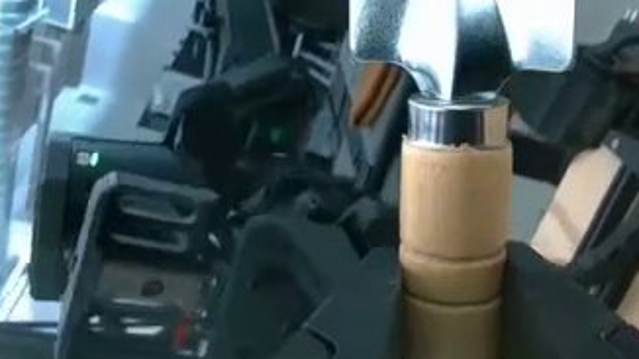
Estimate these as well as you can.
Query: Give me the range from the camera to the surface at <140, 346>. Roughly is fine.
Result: 19 centimeters
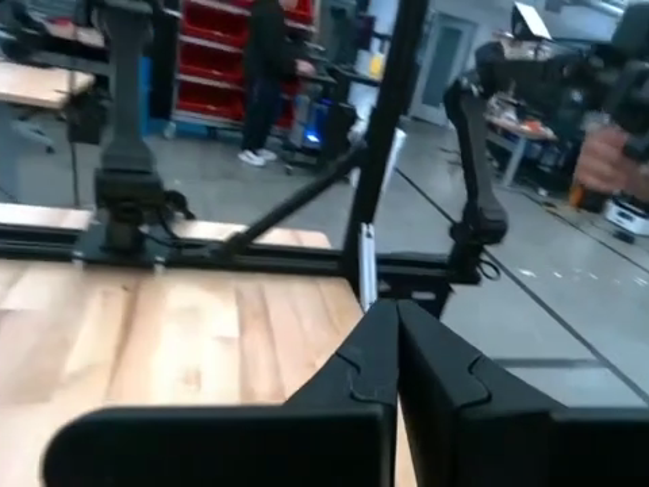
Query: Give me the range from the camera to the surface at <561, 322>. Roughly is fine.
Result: 260 centimeters
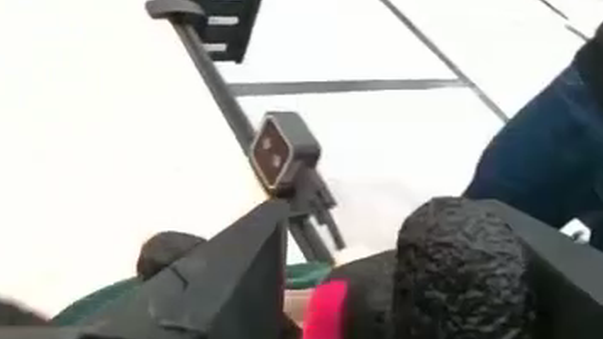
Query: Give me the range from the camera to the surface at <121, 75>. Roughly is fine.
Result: 47 centimeters
